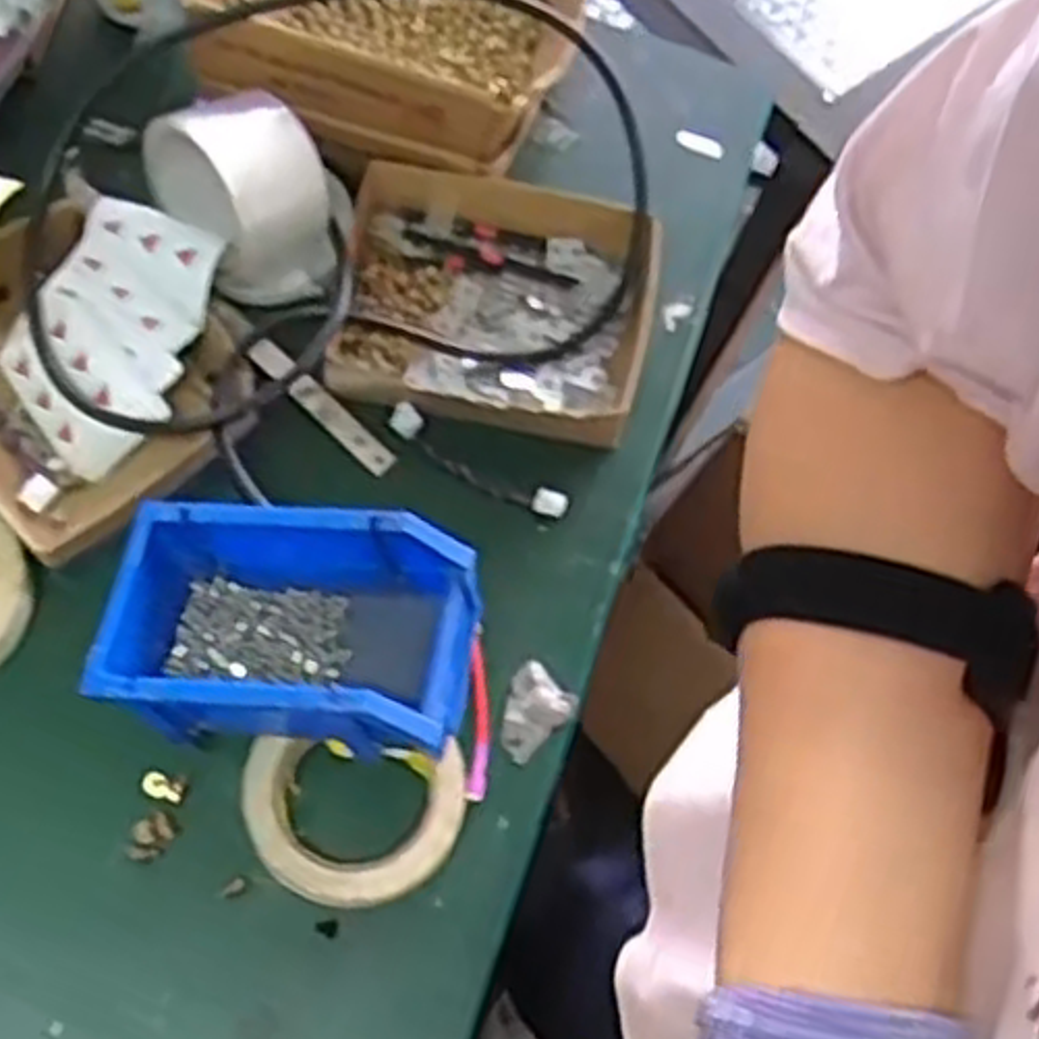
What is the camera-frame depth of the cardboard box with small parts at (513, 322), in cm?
73.3
